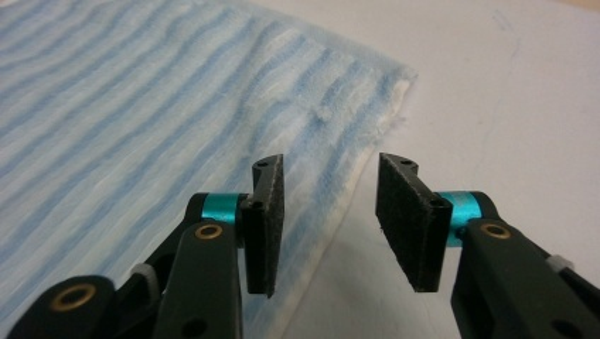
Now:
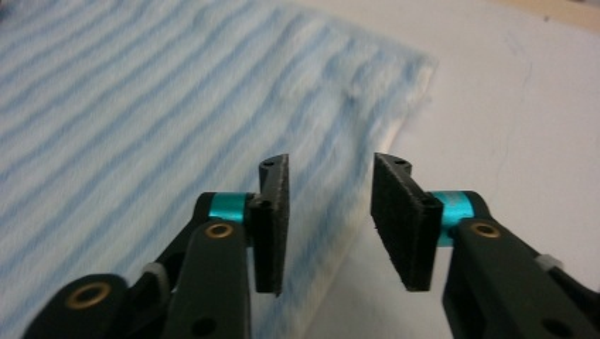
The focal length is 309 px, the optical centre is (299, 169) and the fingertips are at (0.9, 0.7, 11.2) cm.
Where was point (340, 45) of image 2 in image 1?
[315, 55]
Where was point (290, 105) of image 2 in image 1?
[258, 115]
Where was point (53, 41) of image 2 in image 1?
[19, 58]
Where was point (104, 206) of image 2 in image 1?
[87, 206]
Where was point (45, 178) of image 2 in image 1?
[34, 177]
